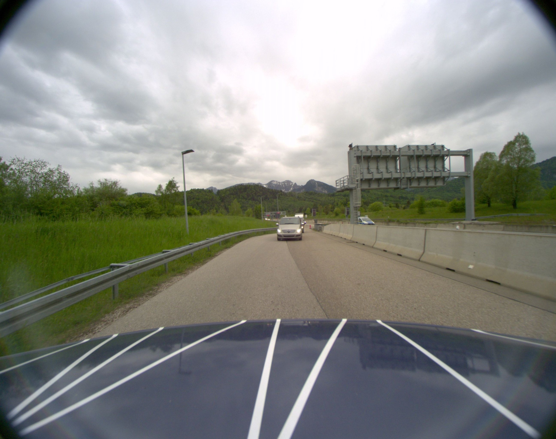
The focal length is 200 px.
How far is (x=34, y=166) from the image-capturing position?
13.1 metres

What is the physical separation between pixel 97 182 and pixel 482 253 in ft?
80.1

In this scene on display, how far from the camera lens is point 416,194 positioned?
7775cm

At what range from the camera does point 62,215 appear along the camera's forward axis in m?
11.1

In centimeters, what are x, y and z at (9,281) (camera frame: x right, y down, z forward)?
(-555, 123, 402)

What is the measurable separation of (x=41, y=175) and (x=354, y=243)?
2231cm

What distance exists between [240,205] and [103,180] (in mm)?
62092

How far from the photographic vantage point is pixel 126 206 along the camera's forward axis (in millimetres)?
17204

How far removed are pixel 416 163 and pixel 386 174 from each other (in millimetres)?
3846

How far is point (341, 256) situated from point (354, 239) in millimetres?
5174

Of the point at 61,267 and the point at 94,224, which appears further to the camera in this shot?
the point at 94,224

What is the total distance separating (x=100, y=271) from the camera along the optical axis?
5458mm

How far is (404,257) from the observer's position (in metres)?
7.63

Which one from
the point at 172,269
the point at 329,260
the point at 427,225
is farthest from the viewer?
the point at 427,225

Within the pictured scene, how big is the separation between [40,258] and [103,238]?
2102 millimetres

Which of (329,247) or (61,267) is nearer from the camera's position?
(61,267)

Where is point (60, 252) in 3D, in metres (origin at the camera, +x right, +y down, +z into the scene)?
(-6.45, 0.92, 5.77)

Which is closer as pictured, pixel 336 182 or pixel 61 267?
pixel 61 267

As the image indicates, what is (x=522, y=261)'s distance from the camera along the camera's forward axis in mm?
3985

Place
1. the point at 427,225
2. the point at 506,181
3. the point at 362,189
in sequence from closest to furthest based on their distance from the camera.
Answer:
the point at 362,189 → the point at 427,225 → the point at 506,181

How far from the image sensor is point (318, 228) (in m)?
28.5

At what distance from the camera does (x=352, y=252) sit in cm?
971

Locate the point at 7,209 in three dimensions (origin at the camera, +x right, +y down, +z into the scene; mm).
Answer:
(-12324, -539, 8848)
